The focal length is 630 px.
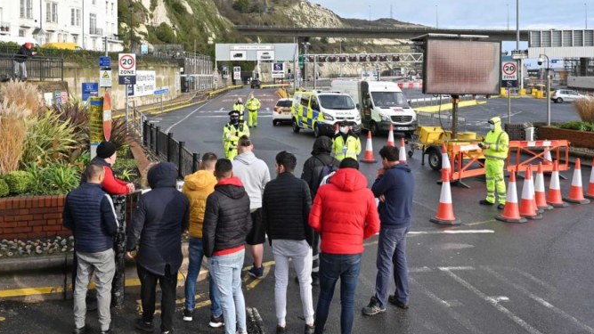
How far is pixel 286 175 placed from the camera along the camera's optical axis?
19.8ft

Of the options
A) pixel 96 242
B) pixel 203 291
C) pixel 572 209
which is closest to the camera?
pixel 96 242

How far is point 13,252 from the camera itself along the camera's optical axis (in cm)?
742

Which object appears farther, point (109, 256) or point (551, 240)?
point (551, 240)

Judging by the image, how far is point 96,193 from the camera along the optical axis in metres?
5.71

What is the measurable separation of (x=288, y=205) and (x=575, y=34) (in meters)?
46.3

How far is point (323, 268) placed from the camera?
5.62 meters

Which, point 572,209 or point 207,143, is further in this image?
point 207,143

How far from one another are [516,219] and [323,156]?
5.26 meters

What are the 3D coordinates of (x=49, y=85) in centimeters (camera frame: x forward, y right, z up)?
(2322, -926, 307)

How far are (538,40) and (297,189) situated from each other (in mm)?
39473

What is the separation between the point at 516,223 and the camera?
36.7ft

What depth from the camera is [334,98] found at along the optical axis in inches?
1070

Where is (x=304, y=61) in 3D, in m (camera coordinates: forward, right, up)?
(67.14, 0.75, 11.31)

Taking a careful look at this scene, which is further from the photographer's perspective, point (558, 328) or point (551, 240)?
point (551, 240)

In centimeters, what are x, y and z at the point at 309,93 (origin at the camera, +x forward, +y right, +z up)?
(2791, 55, 328)

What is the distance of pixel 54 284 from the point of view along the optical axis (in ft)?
22.7

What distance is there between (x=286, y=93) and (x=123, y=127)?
4496 cm

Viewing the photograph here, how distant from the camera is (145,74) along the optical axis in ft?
149

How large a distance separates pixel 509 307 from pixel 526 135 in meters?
15.9

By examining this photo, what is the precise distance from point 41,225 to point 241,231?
3597 millimetres

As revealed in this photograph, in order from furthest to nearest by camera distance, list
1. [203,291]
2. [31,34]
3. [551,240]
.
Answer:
[31,34]
[551,240]
[203,291]

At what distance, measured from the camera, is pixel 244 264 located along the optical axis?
829cm
